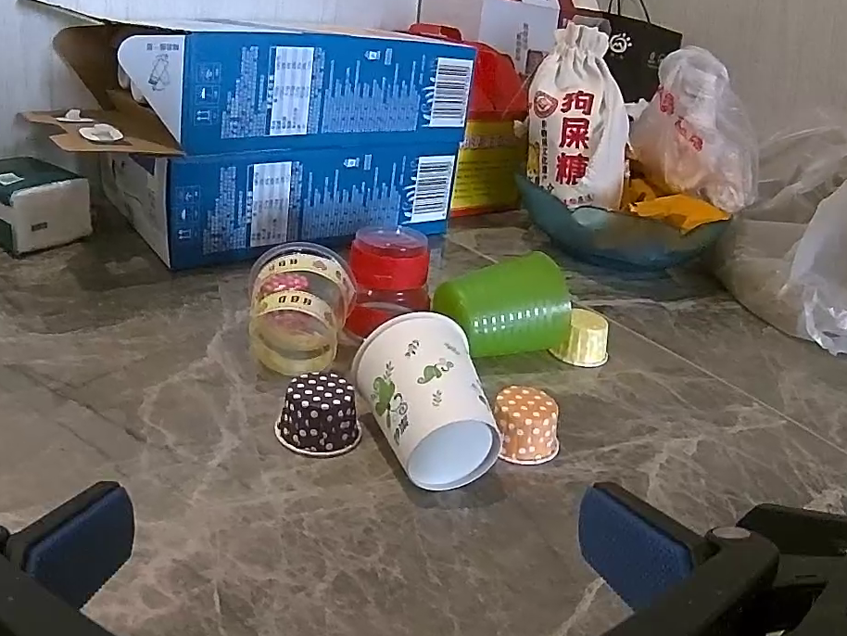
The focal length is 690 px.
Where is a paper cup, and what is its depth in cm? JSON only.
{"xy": [427, 412], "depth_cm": 34.7}
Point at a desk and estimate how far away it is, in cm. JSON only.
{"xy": [31, 376], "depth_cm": 42.6}
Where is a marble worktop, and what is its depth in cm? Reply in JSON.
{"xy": [76, 376], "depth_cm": 43.2}
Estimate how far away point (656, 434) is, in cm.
43.0
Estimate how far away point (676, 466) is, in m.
0.40
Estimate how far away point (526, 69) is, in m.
0.92
